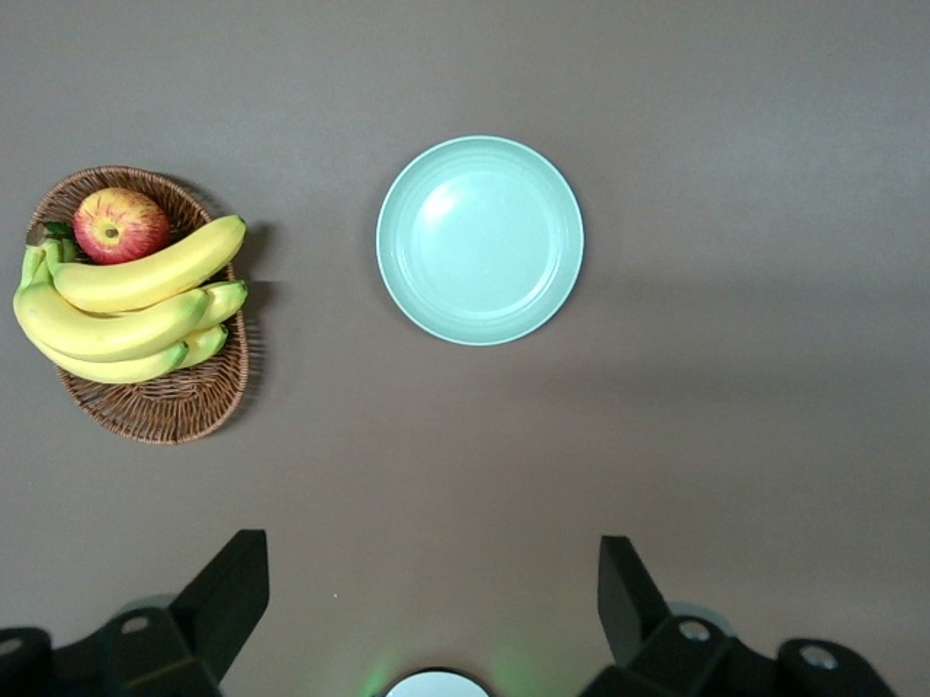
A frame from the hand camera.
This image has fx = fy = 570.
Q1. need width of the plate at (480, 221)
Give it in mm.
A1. 198 mm

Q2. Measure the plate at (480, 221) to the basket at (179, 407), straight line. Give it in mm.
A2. 376 mm

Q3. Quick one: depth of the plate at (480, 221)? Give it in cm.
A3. 55.5 cm

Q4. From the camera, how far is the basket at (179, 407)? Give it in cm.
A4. 60.1 cm

